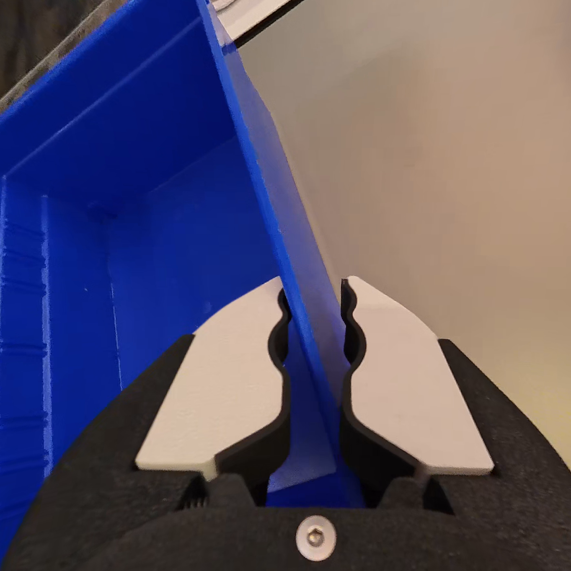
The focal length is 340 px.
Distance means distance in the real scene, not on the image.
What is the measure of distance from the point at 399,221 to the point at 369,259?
2.9 cm

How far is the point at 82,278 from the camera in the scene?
28.6 centimetres

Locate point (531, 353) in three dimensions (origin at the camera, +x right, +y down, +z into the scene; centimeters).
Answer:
(12.1, 3.4, 15.1)

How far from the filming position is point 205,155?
0.29m

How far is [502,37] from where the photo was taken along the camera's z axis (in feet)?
0.67

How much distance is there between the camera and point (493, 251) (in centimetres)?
17.3

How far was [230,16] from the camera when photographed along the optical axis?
33.6 cm

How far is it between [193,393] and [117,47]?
233 millimetres

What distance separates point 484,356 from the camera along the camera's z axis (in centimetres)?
16.1

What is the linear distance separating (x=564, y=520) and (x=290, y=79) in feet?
1.02

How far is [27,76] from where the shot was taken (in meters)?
2.62

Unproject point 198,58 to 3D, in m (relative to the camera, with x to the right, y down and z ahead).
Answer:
(-0.053, -0.145, 0.233)

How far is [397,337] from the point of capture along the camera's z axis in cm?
9.2

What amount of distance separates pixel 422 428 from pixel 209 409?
0.149 ft

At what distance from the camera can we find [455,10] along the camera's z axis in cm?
22.5

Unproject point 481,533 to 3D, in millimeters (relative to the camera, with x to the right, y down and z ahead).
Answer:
(30, 37, 46)
